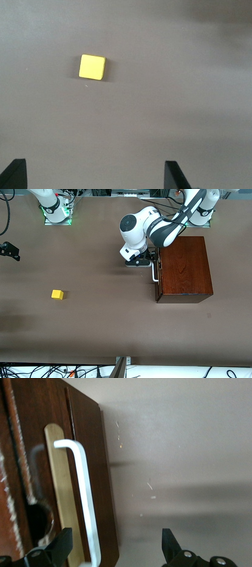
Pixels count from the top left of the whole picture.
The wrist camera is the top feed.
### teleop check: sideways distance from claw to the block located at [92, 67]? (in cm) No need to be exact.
3 to the left

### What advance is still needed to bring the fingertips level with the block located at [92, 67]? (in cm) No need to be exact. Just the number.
36

